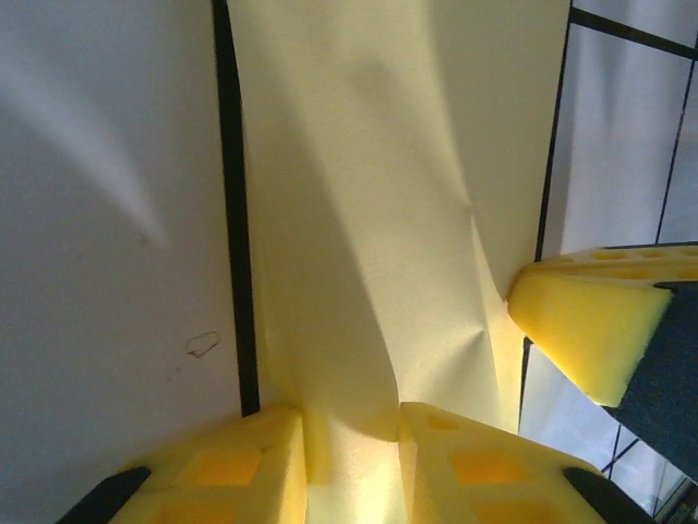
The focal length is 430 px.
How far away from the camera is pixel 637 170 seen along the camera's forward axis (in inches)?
6.62

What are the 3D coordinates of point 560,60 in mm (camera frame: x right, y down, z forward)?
(61, -58, 122)

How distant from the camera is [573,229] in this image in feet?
0.486

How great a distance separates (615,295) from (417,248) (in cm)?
5.1

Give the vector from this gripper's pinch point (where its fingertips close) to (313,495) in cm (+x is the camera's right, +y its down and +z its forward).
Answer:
(-0.9, 2.1, 0.8)

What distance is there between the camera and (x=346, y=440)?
104 millimetres

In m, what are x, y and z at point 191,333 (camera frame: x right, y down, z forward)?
(-0.028, 0.012, 0.076)

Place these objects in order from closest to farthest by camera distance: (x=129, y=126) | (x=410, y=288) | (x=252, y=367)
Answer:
(x=129, y=126) → (x=252, y=367) → (x=410, y=288)

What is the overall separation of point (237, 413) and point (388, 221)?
2.03 inches

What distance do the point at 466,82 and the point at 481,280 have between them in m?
0.053

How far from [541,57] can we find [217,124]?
94mm

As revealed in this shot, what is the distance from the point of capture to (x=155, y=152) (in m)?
0.066

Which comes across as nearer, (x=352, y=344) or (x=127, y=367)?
(x=127, y=367)

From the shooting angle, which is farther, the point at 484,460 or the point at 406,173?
the point at 406,173

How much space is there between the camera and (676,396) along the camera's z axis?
0.103 m

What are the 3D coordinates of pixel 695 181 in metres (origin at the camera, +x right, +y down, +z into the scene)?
(0.171, -0.041, 0.210)

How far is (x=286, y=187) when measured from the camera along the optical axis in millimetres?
81

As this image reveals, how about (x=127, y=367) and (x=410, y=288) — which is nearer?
(x=127, y=367)

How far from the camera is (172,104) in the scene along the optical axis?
0.066m

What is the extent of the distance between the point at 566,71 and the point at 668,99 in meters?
0.078

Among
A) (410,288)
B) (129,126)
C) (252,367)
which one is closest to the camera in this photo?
(129,126)

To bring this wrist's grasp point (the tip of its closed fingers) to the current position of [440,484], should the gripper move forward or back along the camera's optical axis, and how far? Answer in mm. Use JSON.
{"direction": "back", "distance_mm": 33}

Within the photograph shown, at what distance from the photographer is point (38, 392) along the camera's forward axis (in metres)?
0.064

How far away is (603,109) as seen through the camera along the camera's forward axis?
143mm

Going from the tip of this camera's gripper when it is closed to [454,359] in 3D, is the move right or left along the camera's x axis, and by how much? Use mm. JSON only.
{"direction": "right", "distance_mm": 29}

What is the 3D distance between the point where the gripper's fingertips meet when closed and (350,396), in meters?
0.008
